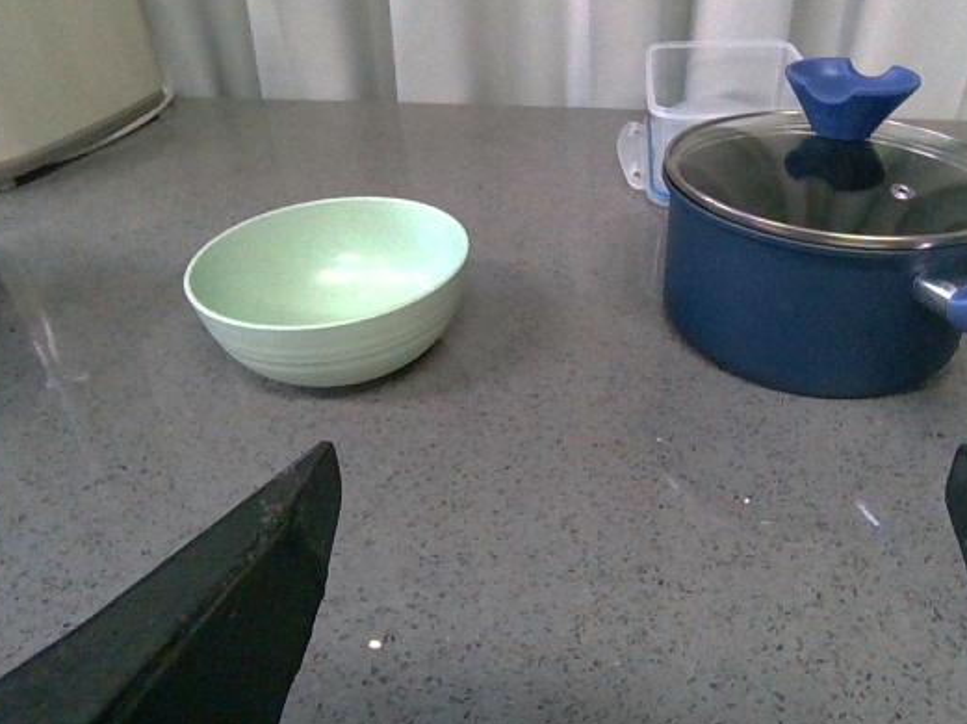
What does the green bowl measure across?
a: 0.126 m
b: 0.211 m
c: 0.075 m
d: 0.353 m
a: 0.126 m
Need depth of the green bowl from the camera.
a: 0.419 m
b: 1.112 m
c: 0.682 m
a: 0.419 m
